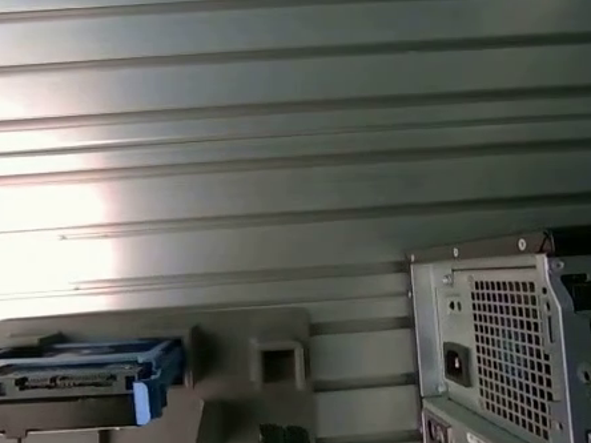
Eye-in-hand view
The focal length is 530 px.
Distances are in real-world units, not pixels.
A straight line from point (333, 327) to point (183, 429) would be 0.125 metres long.
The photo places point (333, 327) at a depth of 0.372 metres.
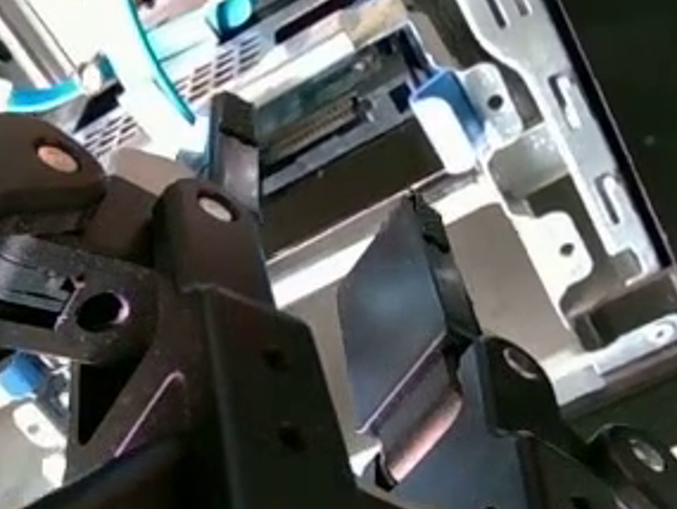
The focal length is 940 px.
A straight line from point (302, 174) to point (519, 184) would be 0.044 metres long.
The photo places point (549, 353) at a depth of 0.203 metres.
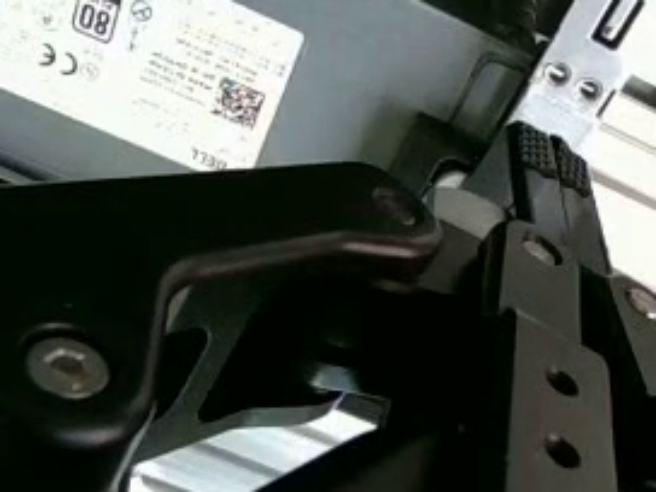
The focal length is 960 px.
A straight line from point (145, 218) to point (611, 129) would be 0.310 metres long.
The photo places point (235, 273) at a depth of 0.096 metres.
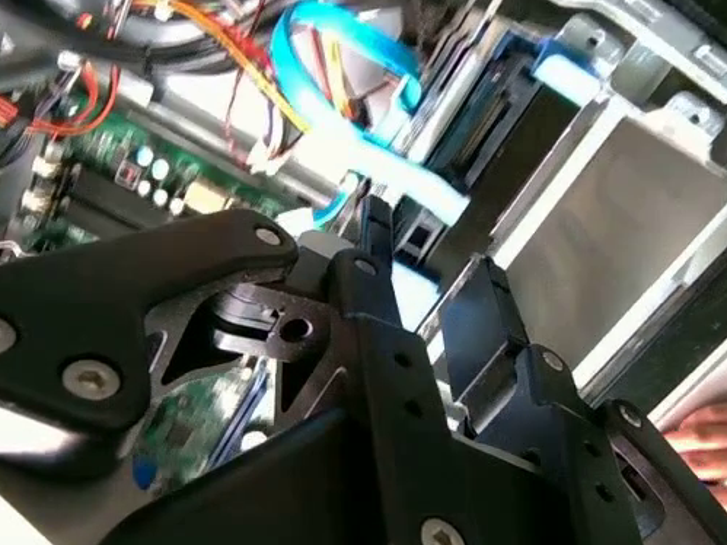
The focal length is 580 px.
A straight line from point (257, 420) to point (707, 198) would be 0.299 metres long.
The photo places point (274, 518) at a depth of 0.064 metres.
